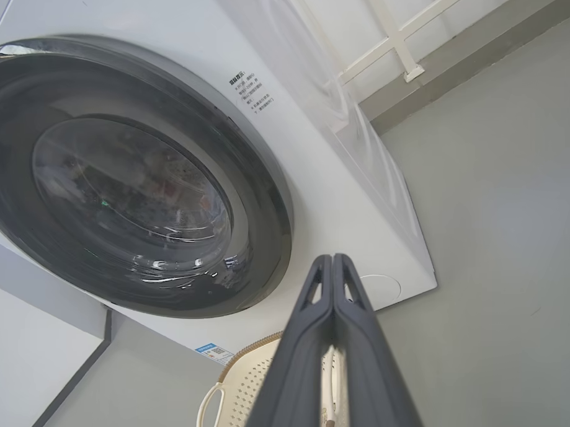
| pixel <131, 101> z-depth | 33.2 cm. |
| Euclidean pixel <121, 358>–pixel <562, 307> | 158.6 cm. |
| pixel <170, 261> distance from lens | 55.4 cm. |
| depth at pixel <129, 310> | 63.4 cm. |
